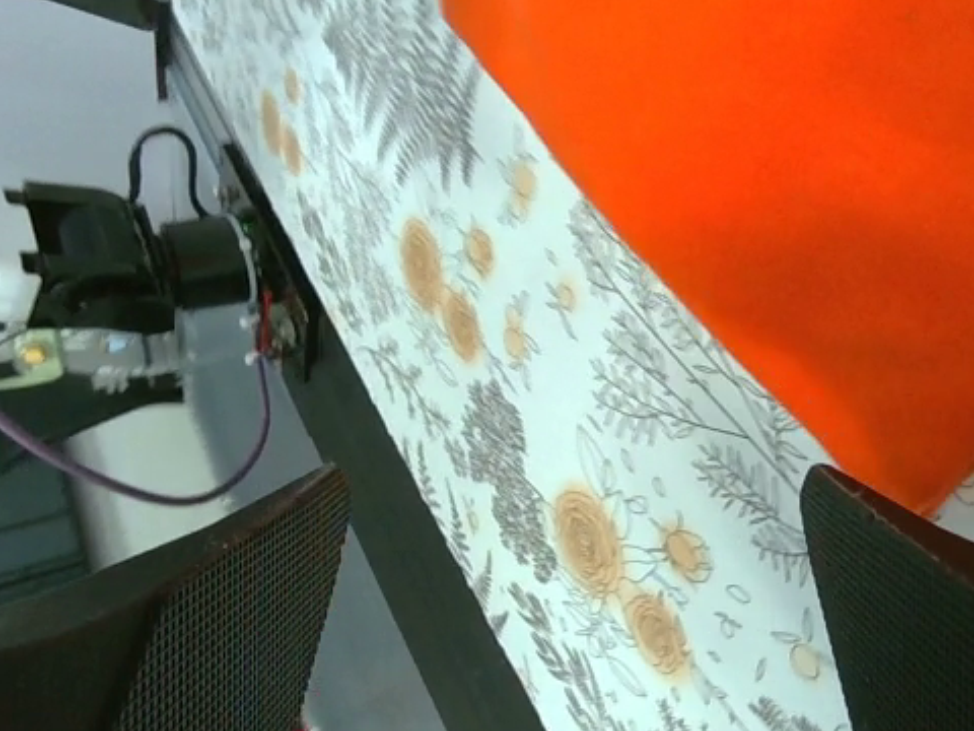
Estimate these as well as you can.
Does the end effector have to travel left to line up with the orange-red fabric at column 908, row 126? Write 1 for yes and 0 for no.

0

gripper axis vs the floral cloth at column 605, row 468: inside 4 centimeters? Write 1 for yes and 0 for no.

0

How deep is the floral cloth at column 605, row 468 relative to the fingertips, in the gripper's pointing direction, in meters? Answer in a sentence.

The forward offset of the floral cloth at column 605, row 468 from the gripper's fingertips along the tool axis is 0.067 meters.

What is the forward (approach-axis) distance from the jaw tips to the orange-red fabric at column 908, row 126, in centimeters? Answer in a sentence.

To be level with the orange-red fabric at column 908, row 126, the gripper must still advance 3.4 centimeters.

